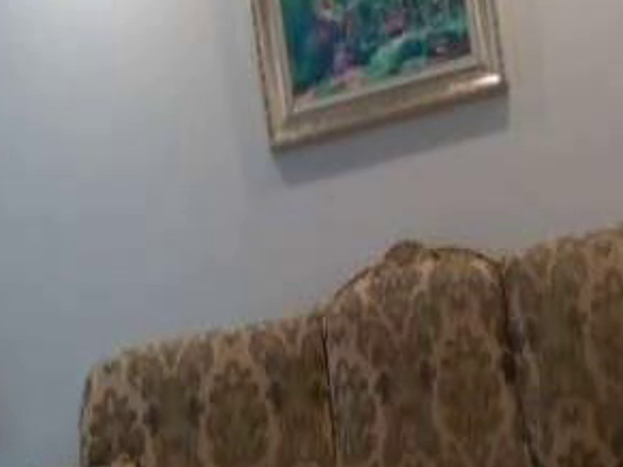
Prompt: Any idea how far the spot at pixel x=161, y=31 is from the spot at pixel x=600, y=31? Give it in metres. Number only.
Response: 1.45

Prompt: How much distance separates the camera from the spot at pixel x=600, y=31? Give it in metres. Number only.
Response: 2.19

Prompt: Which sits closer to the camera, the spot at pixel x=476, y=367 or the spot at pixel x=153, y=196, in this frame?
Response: spot at pixel x=476, y=367

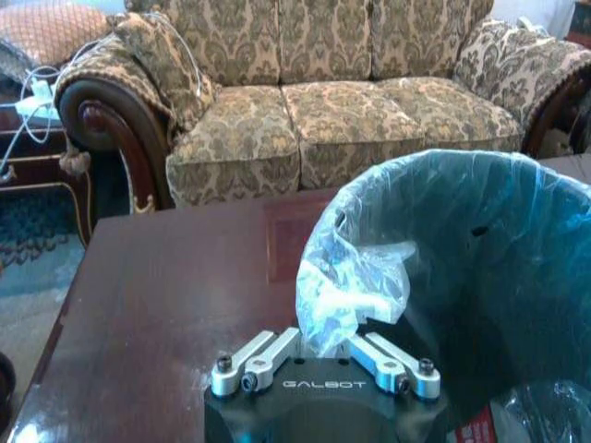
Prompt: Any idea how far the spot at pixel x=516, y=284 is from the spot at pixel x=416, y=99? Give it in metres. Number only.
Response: 1.41

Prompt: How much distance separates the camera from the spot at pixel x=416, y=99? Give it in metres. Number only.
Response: 1.52

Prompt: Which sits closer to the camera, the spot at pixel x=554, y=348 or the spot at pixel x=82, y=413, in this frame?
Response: spot at pixel x=554, y=348

